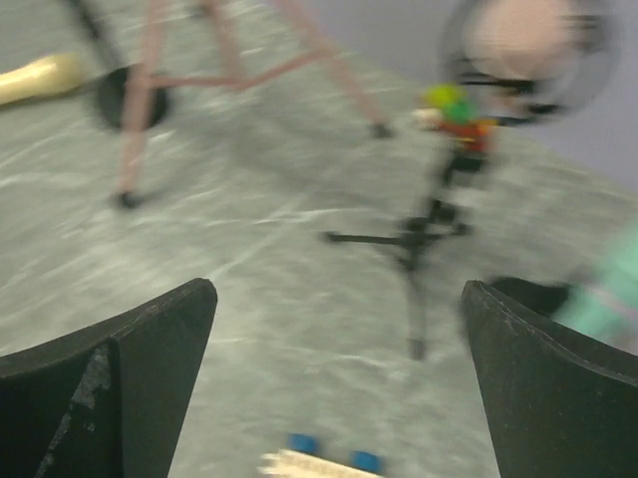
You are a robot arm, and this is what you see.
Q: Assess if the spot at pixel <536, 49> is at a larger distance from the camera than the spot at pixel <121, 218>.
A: no
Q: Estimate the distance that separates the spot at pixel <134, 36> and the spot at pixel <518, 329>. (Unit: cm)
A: 73.9
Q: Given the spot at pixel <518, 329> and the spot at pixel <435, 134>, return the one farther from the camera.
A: spot at pixel <435, 134>
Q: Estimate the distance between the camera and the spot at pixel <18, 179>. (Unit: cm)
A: 56.7
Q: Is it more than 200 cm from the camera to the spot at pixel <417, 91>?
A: no
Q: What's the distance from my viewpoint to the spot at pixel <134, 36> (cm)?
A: 67.2
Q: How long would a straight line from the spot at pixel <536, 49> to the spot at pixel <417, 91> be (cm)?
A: 41.7
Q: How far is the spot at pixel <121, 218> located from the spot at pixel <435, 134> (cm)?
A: 42.1
